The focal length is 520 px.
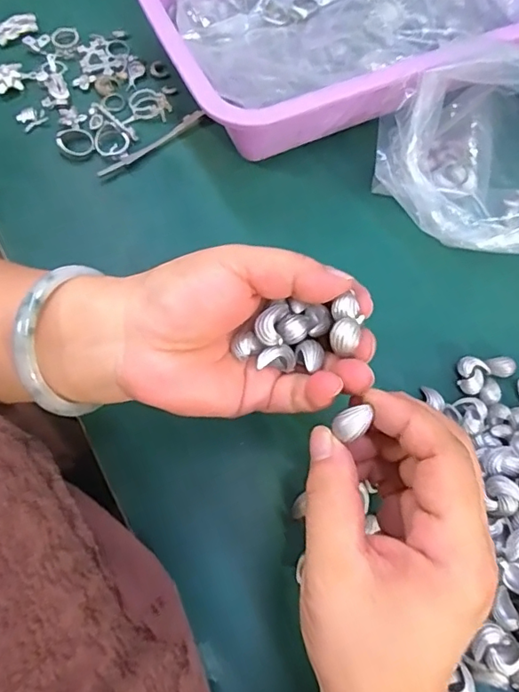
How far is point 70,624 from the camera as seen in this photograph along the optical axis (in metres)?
0.195

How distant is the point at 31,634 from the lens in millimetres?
184

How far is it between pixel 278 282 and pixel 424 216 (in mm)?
170

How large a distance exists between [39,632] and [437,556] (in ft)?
0.442

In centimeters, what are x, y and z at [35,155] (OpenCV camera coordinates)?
(-17.1, -14.8, 38.4)

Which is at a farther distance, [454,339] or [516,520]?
[454,339]

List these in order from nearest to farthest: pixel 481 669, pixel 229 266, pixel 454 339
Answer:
1. pixel 229 266
2. pixel 481 669
3. pixel 454 339

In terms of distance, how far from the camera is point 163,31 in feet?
1.103

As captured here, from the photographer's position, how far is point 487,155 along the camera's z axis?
386 millimetres

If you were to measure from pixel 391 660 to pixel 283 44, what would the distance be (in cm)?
39.2

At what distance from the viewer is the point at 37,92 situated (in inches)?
15.79

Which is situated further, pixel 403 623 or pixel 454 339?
pixel 454 339

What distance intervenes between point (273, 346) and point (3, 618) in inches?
5.36

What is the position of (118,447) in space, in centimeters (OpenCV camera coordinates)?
(-8.7, 5.9, 33.2)

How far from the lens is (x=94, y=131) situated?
1.277ft

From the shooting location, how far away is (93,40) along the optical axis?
42.1 cm

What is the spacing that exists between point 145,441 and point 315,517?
15.6 cm

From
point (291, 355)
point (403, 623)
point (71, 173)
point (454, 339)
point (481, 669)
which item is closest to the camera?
point (403, 623)

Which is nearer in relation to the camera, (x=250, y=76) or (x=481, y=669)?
(x=481, y=669)

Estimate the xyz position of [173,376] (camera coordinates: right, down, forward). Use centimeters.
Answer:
(-3.6, 1.1, 22.2)

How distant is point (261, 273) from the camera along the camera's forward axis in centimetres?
21.8

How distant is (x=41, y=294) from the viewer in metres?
0.225

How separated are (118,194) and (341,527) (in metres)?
0.288
